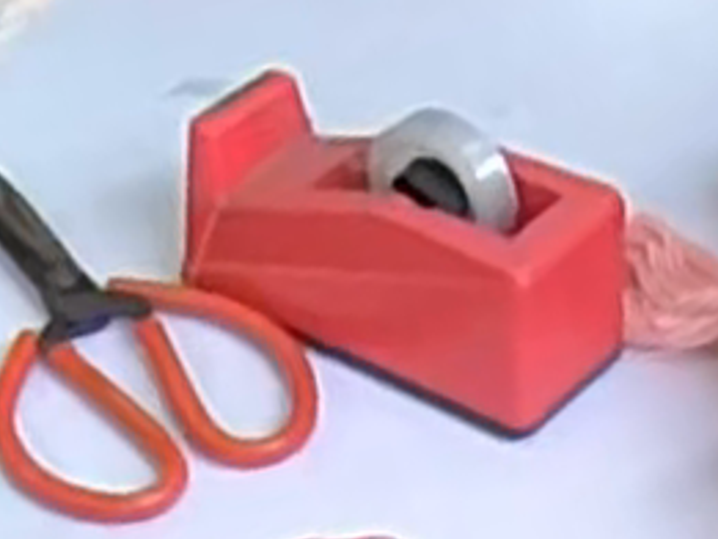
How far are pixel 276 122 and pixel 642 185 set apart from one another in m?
0.149

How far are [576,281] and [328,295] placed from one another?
88mm

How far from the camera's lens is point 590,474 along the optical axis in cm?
61.2

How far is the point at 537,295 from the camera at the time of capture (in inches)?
23.47

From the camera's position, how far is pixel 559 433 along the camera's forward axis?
0.629 meters

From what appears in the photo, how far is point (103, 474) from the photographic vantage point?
0.624m

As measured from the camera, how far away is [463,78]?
2.668 feet

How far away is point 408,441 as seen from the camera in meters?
0.628

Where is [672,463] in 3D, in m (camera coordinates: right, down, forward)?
(0.098, 0.060, 0.616)

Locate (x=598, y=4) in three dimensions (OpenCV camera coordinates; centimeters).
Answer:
(10.3, -11.4, 86.7)

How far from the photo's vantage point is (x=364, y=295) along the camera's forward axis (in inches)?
25.29

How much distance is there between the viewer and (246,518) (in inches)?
23.71

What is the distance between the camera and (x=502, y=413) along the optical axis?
62.1 centimetres

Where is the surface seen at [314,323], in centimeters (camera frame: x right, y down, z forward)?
(-1.5, 1.8, 66.2)
